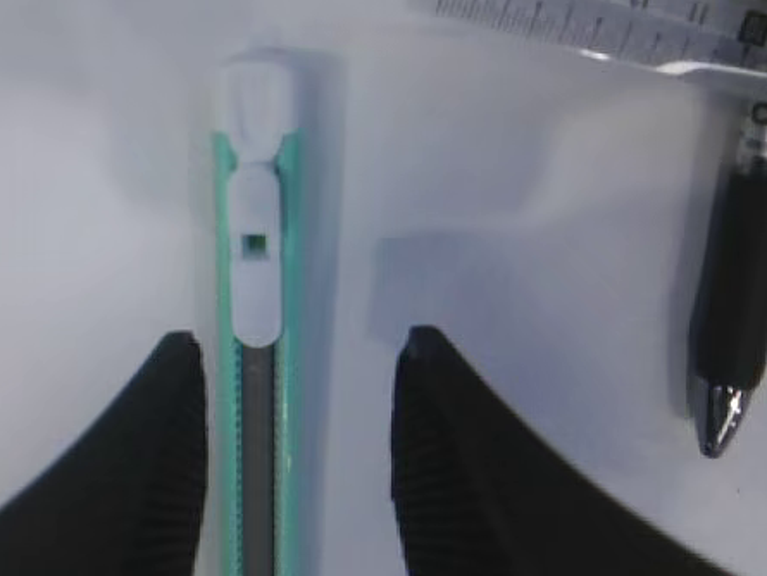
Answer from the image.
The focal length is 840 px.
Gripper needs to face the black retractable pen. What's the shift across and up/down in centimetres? right: 7.9 / up: 0.5
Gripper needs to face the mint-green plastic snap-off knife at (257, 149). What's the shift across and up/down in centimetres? left: 0.5 / up: 1.8
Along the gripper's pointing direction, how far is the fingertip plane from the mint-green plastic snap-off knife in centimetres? 3.5
